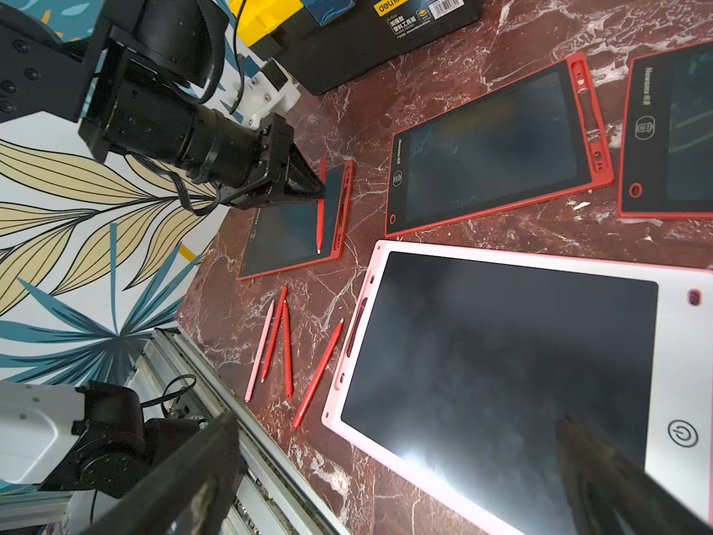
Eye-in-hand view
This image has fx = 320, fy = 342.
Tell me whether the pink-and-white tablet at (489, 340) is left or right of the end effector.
Right.
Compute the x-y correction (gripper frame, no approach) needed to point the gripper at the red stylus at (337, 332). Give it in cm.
Left by 6.6 cm; down by 15.2 cm.
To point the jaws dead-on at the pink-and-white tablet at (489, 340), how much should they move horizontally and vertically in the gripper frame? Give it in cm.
Right by 7.6 cm; down by 9.3 cm.
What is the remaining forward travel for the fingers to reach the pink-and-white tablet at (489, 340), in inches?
Roughly 5.5 in.
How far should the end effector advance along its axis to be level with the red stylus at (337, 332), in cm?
Roughly 21.6 cm.
